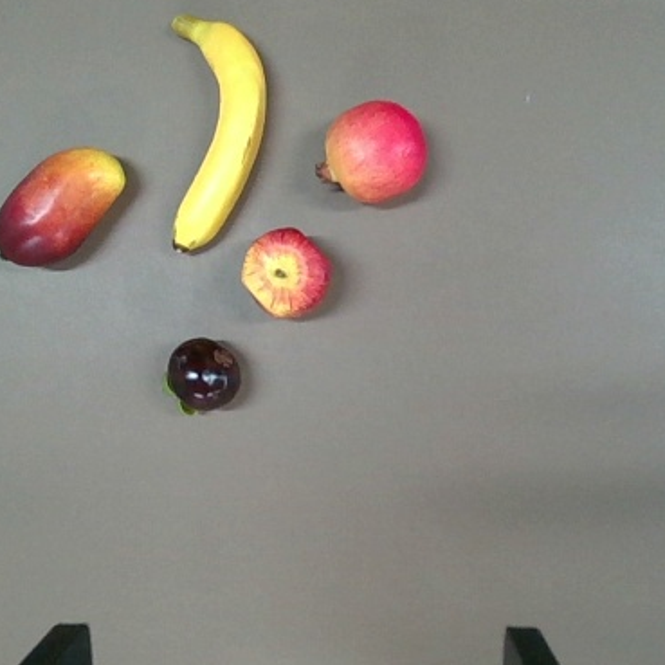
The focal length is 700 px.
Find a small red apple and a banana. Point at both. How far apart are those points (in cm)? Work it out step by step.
Small red apple: at (285, 265), depth ≈ 53.6 cm
Banana: at (233, 58), depth ≈ 55.0 cm
Offset across the image ≈ 17.3 cm
Depth offset = 55.0 − 53.6 = 1.4 cm
Total distance = √(offset across the image² + depth offset²) = √(17.3² + 1.4²) = 17.4 cm
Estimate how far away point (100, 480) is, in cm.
62.9
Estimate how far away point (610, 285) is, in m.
0.584
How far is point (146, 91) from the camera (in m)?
0.588
